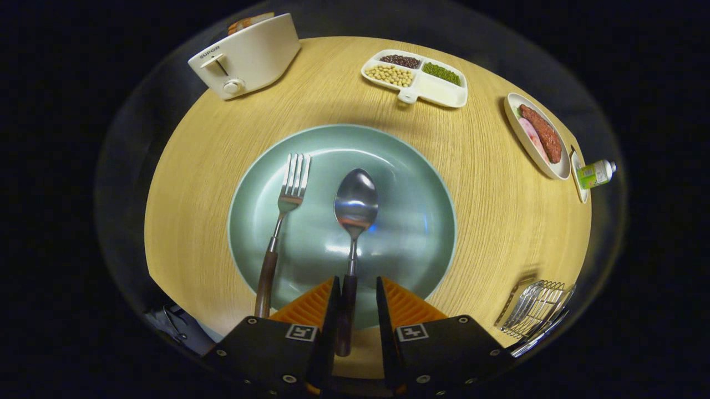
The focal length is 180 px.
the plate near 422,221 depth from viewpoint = 16.7 cm
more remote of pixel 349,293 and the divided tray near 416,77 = The divided tray near 416,77
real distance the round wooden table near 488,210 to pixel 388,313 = 17.8 cm
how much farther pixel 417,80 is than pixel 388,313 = 10.1 cm
